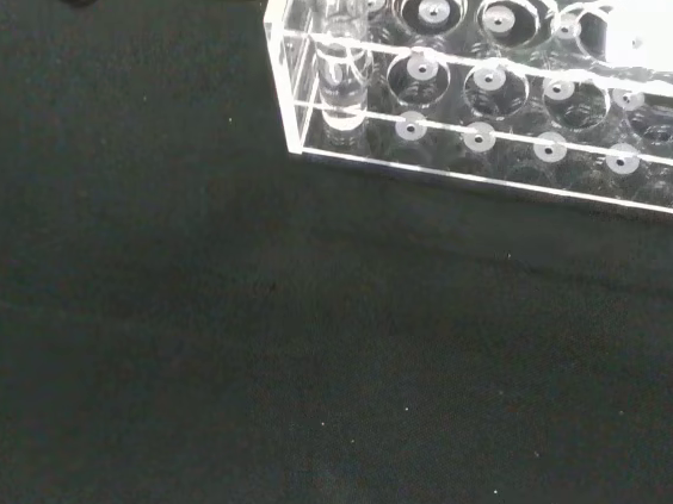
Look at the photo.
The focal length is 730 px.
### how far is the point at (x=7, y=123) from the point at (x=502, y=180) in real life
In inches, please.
approximately 7.1 inches

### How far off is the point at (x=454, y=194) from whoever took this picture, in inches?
approximately 10.0 inches

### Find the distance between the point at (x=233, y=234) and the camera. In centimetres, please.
approximately 25.1 centimetres

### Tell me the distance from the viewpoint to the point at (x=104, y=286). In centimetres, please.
approximately 24.6 centimetres

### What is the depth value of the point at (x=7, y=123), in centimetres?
approximately 26.6 centimetres

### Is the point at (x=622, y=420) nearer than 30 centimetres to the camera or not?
yes

